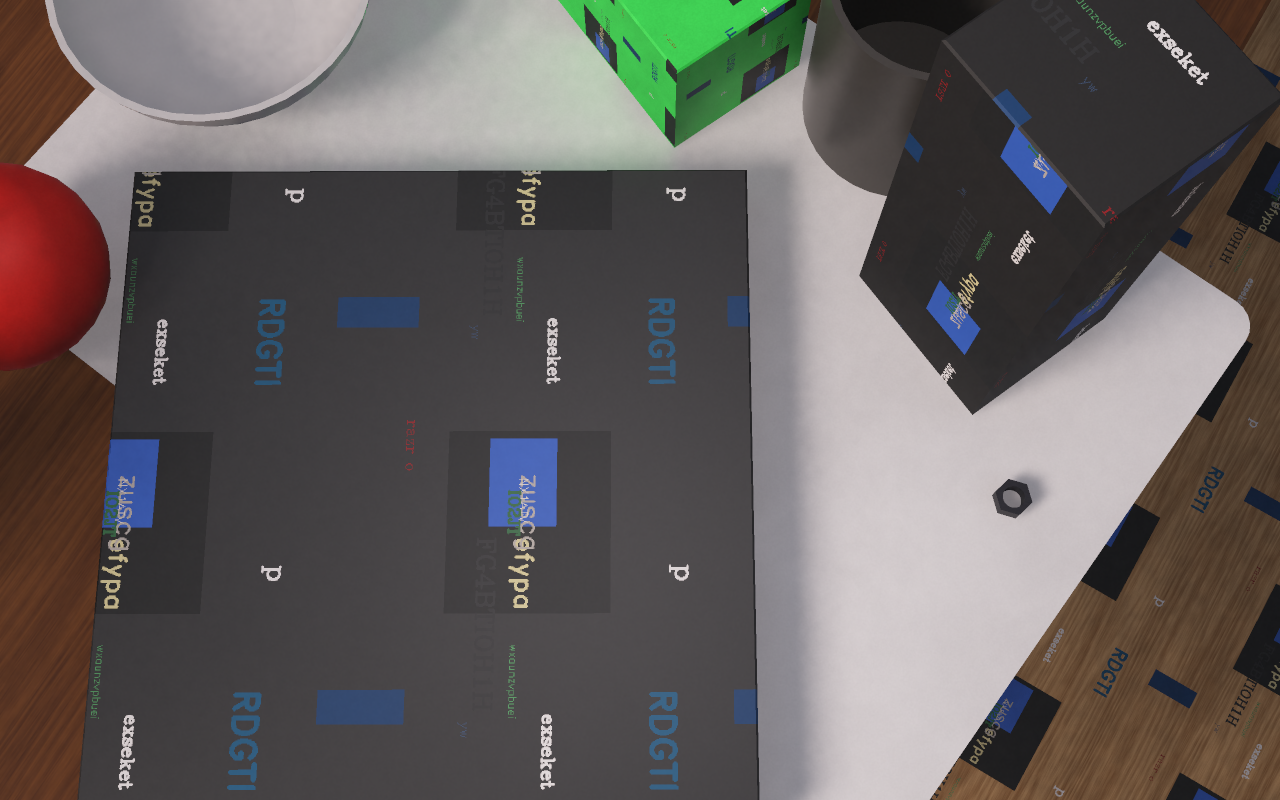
Query: Looking at this photo, what's the depth of the box near (1053, 175)? I need it in mm. Roughly is fine. Say it as you would aloud.
Result: Four hundred sixty-nine millimetres.
Query: Please report the distance between the lens and pixel (1158, 636). I need it in mm. Roughly is fine. Say it as you would aloud.
Result: One thousand five hundred forty-eight millimetres.
Query: distance camera the nut near (1019, 490)
I need it in mm. Roughly is fine. Say it as you would aloud.
Result: Six hundred thirty-nine millimetres.
Query: I need the actual distance from pixel (1101, 293) to the nut near (1019, 490), not the on-screen one. I need it in mm. Roughly is fine. Say it as you would aloud.
Result: Ninety-three millimetres.
Query: Depth reading at pixel (299, 683)? I need it in mm. Roughly is fine. Say it as you would aloud.
Result: Six hundred one millimetres.
Query: Looking at this photo, what's the depth of pixel (1114, 266)? I need it in mm. Roughly is fine. Say it as you would aloud.
Result: Five hundred forty-six millimetres.
Query: What's the distance to pixel (794, 208) from the camera position? I need it in mm. Roughly is fine. Say it as you would aloud.
Result: Six hundred seventy-seven millimetres.
